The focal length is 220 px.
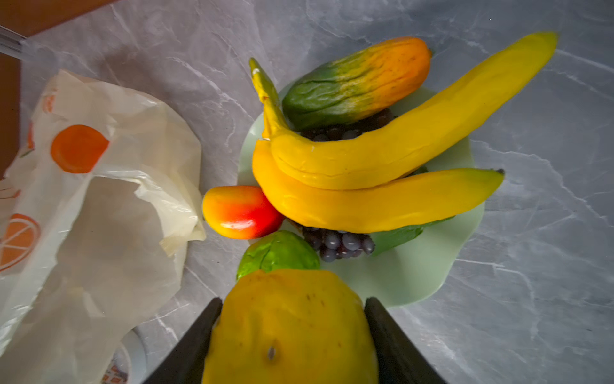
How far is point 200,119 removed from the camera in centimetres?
33.6

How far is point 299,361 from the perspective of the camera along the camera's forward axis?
0.062 metres

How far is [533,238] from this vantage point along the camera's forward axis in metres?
0.208

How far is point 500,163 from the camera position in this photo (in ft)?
0.711

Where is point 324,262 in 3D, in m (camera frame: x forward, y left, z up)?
(0.235, -0.026, -0.076)

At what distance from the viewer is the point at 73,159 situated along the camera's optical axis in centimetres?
25.1

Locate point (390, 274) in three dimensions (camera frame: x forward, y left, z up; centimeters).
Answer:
(21.0, -8.8, -7.8)

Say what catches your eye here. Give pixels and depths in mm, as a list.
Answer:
- yellow lemon-like fruit (289, 332): 66 mm
- pale green dish (415, 272): 197 mm

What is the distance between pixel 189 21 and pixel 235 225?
1.105ft

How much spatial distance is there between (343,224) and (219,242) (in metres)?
0.225

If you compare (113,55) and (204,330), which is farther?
(113,55)

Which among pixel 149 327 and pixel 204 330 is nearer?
pixel 204 330

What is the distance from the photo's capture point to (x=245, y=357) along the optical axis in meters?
0.064

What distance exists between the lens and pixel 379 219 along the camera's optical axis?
15.2 centimetres

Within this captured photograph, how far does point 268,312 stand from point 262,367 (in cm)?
1.3

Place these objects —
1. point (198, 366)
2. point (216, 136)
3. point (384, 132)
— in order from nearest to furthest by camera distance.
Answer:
point (198, 366) → point (384, 132) → point (216, 136)

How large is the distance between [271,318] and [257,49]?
0.329 m

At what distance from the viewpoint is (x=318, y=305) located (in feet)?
0.235
